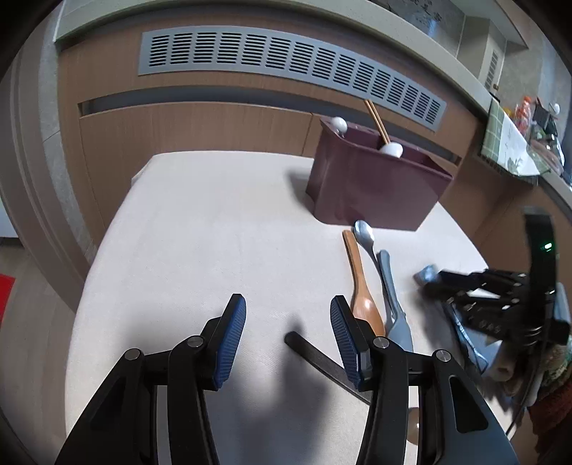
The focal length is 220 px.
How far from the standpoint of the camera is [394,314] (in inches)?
7.31

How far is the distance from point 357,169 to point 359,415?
8.70 inches

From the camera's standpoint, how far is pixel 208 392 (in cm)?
11.2

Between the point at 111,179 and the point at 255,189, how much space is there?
1.047ft

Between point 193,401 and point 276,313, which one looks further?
point 276,313

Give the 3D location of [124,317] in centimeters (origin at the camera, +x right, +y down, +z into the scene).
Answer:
(-12.6, 5.9, 12.9)

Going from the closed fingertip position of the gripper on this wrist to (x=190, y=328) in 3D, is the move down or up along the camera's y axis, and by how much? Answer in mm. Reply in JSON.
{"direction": "down", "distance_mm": 29}

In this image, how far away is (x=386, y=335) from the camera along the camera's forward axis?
169 mm

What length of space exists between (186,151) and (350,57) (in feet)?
1.06

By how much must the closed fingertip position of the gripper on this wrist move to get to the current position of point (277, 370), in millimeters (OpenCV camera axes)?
(-6, 54, 4)

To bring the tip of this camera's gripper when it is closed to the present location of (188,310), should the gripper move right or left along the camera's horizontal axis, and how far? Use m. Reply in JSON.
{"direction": "left", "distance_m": 0.074}

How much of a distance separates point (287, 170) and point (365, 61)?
0.25 meters

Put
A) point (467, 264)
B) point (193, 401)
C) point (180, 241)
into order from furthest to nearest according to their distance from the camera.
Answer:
point (467, 264), point (180, 241), point (193, 401)

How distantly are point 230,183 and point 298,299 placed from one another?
0.18 meters

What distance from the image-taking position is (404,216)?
0.886ft

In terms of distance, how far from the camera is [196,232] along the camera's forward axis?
0.21m

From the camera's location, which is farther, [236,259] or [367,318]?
[236,259]

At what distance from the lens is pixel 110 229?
7.22 inches

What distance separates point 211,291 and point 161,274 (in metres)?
0.05

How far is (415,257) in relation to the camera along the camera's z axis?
0.26 m

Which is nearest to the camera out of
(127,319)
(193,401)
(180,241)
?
(193,401)

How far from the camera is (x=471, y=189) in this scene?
0.51m

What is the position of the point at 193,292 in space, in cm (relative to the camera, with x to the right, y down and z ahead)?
(-7.5, 4.1, 16.3)

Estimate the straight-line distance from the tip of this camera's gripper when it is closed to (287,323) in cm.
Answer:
4.3

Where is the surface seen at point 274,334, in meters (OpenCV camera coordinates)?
(-0.009, 0.069, 0.154)

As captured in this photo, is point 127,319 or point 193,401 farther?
point 127,319

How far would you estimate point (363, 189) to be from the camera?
0.751 ft
